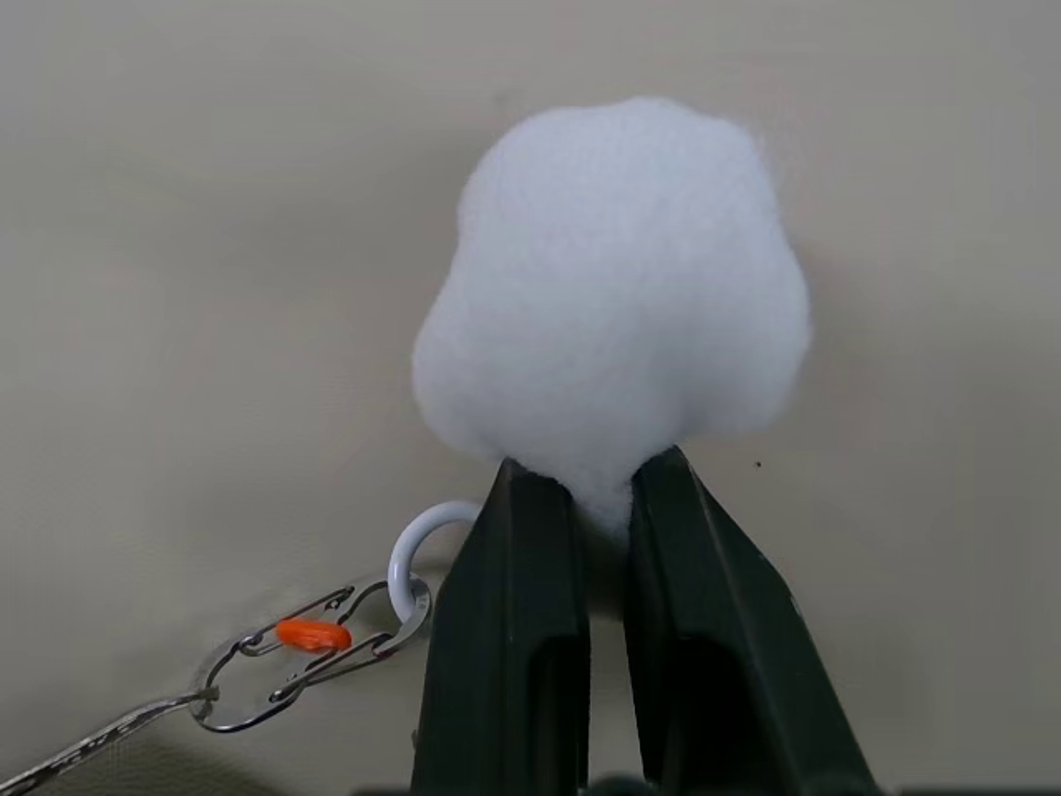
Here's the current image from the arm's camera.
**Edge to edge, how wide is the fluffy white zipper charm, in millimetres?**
43 millimetres

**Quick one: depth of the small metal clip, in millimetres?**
95 millimetres

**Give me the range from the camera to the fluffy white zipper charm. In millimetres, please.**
68 millimetres

